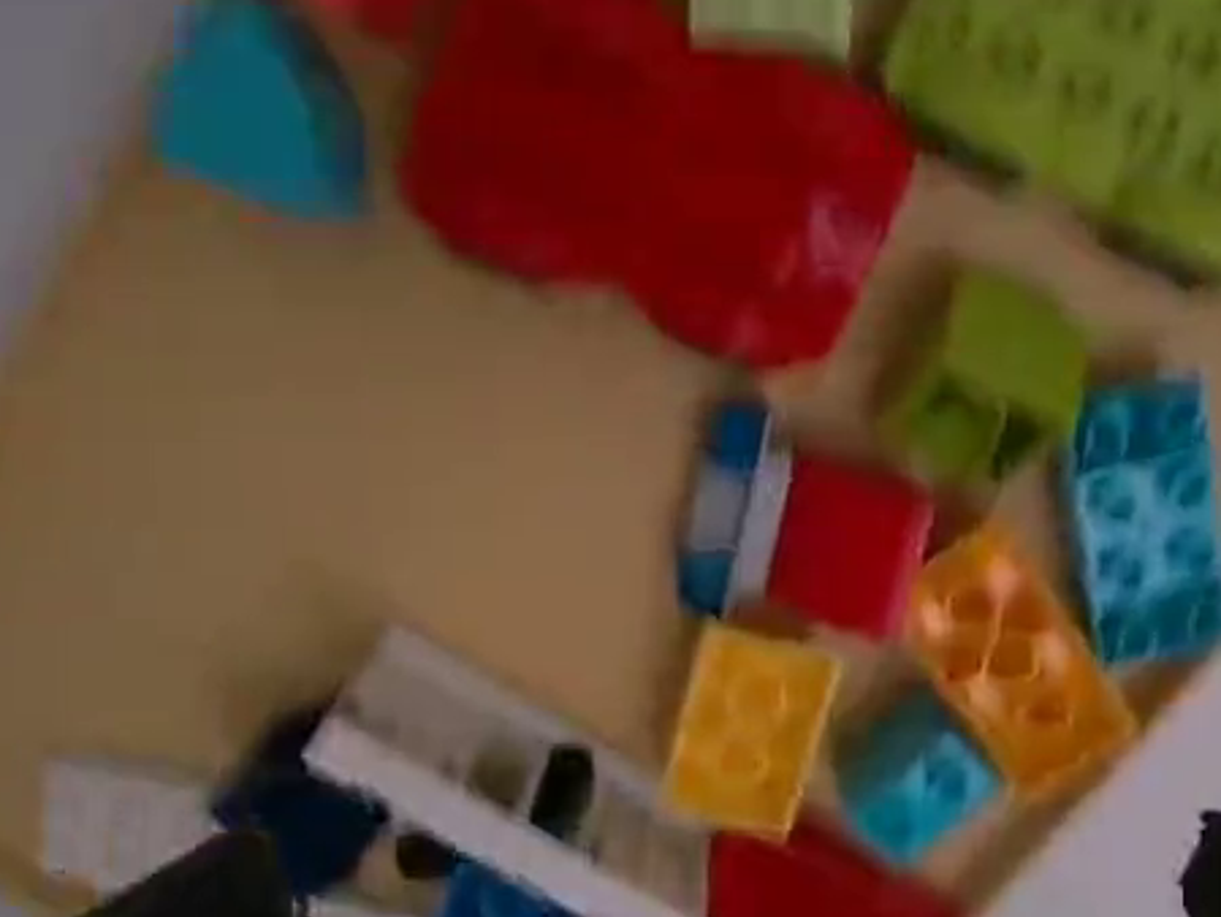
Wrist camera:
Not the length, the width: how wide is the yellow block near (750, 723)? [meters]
0.033 meters
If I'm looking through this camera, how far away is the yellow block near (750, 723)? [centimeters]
24.4 centimeters
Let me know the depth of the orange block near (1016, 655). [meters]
0.243 meters
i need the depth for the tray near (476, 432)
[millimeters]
247 millimeters
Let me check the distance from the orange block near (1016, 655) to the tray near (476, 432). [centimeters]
13.5 centimeters
